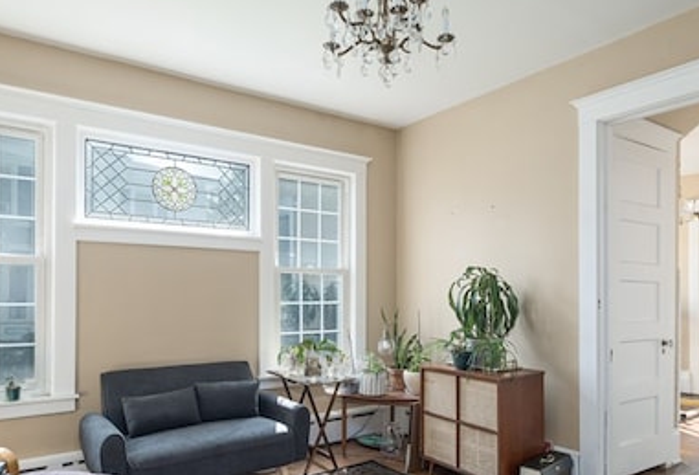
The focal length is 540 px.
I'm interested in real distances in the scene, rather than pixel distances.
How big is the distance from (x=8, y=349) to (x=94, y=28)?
2034mm

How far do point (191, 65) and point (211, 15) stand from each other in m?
0.72

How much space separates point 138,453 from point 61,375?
3.01ft

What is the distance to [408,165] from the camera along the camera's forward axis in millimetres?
5014

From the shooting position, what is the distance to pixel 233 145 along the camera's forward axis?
13.9 feet

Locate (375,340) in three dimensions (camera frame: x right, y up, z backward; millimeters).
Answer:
(240, -952, -4825)

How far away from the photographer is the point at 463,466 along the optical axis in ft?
11.2

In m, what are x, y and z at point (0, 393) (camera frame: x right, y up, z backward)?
(-2.15, -0.97, -3.28)

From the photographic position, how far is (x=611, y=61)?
3.40 m

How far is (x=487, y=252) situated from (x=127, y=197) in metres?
2.65

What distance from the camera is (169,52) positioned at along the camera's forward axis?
3646mm

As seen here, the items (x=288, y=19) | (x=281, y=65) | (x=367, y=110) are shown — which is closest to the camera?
(x=288, y=19)

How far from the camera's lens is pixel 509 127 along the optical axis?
158 inches

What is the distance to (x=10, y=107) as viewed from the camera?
3.41 metres

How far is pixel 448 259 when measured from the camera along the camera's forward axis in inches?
176

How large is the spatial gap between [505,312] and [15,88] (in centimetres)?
341

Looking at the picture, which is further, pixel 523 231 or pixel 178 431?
pixel 523 231

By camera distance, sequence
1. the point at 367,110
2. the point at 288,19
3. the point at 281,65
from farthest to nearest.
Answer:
the point at 367,110 > the point at 281,65 > the point at 288,19

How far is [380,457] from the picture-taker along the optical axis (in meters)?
4.09

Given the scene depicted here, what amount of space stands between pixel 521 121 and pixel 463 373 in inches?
72.6

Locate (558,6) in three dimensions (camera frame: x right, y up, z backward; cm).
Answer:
(114, 124, -303)

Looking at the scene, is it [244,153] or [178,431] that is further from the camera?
[244,153]
